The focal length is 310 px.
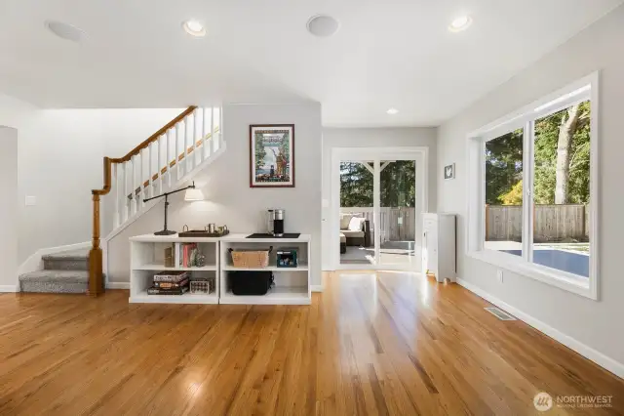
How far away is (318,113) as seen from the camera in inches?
157

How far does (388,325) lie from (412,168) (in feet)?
10.5

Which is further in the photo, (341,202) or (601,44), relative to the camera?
(341,202)

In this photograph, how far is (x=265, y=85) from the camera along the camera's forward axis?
3367 mm

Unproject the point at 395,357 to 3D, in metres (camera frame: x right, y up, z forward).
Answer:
(0.60, -1.08, 2.26)

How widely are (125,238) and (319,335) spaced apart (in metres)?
3.00

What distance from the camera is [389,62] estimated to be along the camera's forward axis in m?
2.84

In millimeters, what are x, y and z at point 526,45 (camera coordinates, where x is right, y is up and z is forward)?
(1730, 1312, 2529)

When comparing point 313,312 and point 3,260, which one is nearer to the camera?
point 313,312

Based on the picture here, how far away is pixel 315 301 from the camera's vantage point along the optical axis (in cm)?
365

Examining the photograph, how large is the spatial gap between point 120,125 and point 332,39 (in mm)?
4415

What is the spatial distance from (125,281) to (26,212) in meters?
1.51

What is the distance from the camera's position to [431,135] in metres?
5.23

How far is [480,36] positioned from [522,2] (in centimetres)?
39

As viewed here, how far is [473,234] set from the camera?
13.5 feet

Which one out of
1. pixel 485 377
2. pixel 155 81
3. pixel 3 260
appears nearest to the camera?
pixel 485 377

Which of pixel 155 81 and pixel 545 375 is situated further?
pixel 155 81

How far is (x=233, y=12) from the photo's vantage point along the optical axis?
84.0 inches

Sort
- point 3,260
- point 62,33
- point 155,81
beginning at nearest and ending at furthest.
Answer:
point 62,33 < point 155,81 < point 3,260

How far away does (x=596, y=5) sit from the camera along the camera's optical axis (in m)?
2.04

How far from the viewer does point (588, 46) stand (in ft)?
7.47

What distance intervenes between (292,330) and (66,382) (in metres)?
1.59

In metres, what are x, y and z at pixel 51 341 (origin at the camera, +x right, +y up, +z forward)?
(-2.13, -1.09, 2.56)
